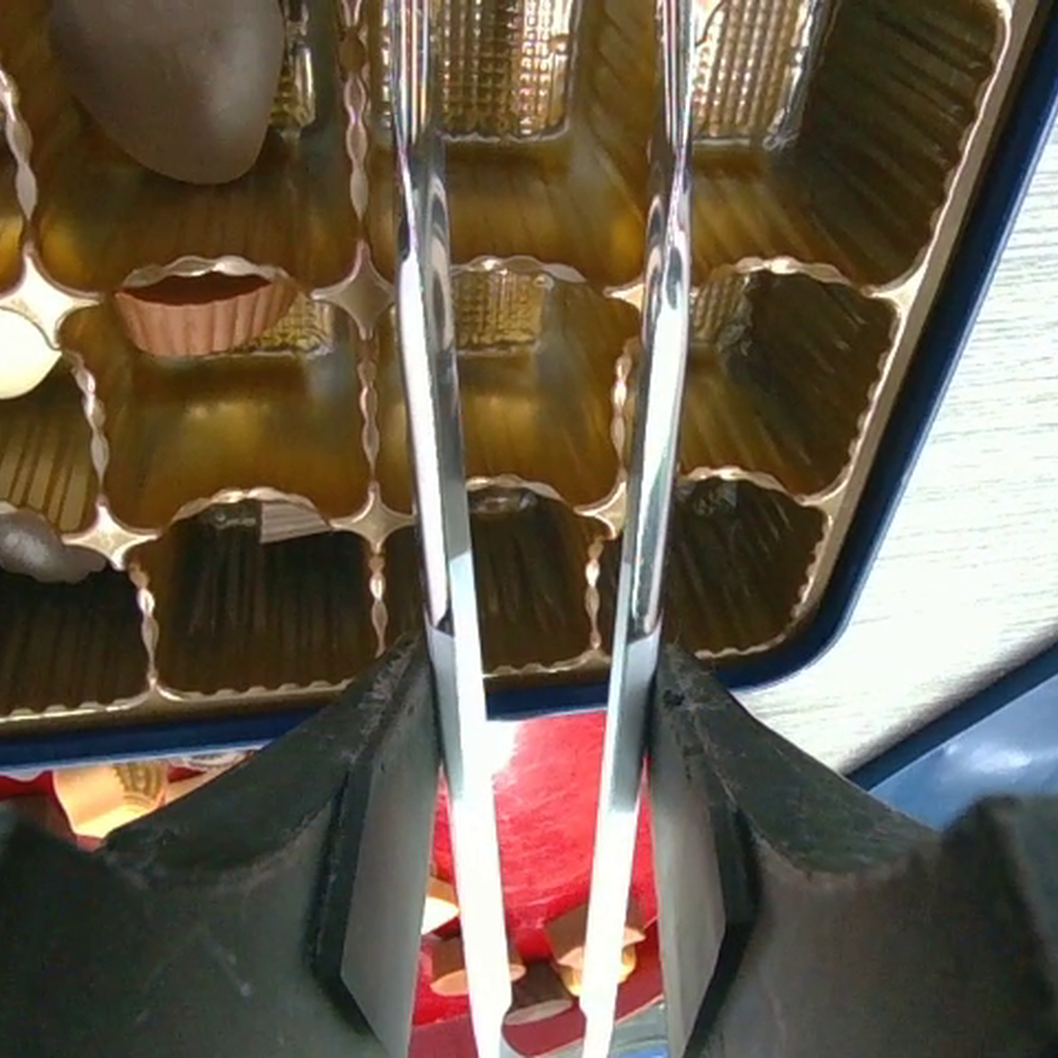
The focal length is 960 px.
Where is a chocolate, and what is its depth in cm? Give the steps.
Position in the image: (166, 60)
Opposite edges: (73, 92), (276, 92)
Size in the image = 276 - 73 = 203 px
Real size ~ 2.7 cm
Depth = focal length * real size / size in the image = 960 * 2.7 / 203 = 12.8 cm
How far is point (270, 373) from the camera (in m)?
0.19
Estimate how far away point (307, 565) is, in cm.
20.7
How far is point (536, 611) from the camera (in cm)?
20.5
